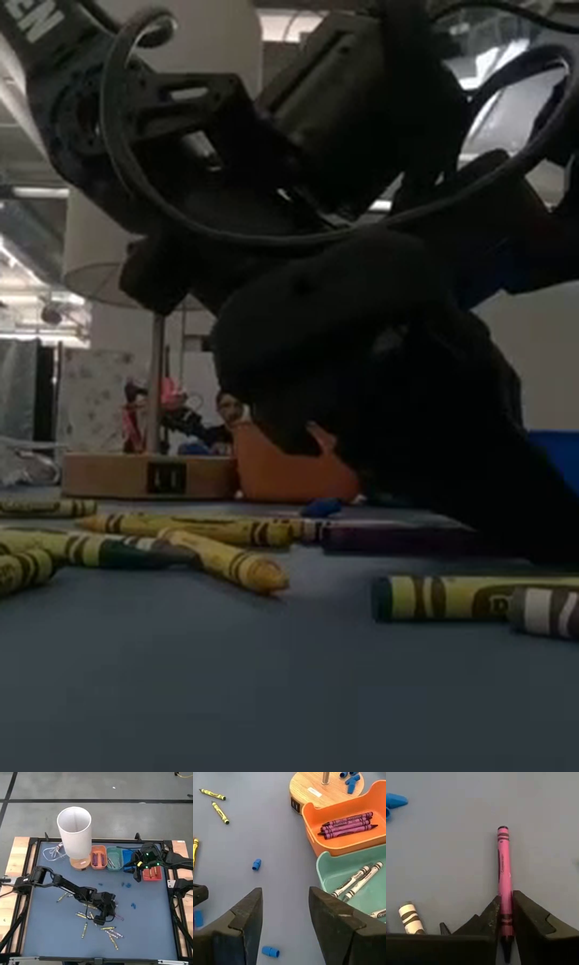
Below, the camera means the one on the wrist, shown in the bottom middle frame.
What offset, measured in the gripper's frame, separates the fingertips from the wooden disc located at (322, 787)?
right by 9 cm, up by 8 cm, forward by 27 cm
